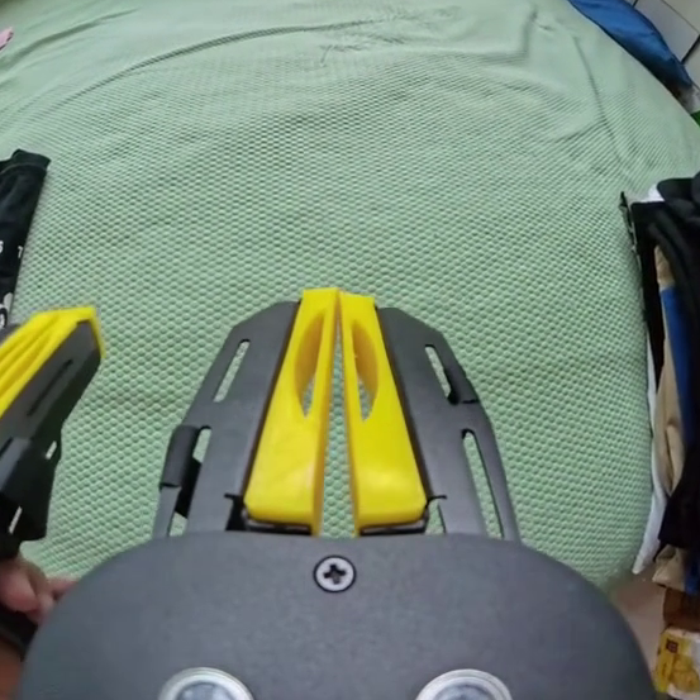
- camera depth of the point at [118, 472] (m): 0.235
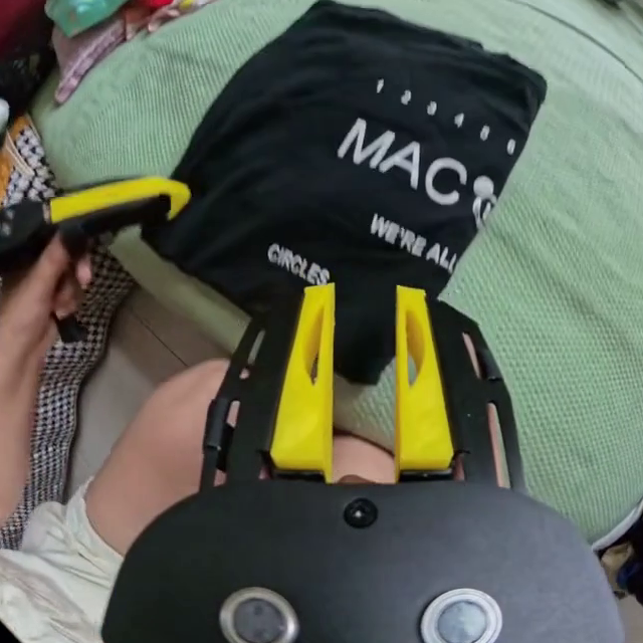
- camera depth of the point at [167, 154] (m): 0.260
